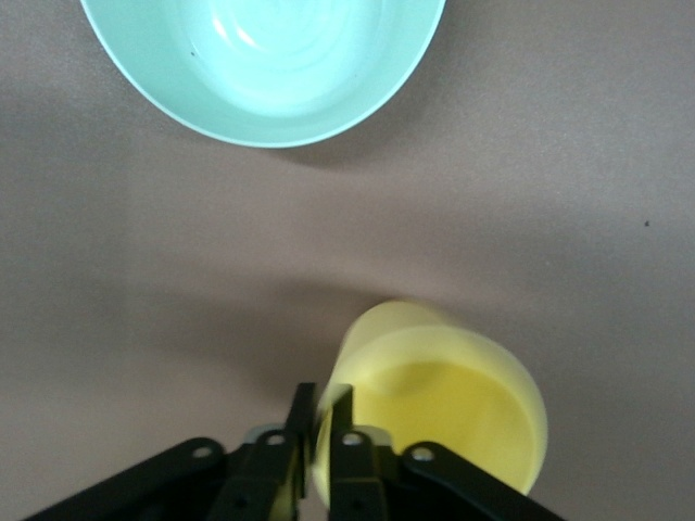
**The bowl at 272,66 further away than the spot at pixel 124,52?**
yes

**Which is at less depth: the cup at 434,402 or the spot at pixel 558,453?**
cup at 434,402

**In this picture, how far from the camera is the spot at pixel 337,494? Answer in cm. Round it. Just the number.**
9

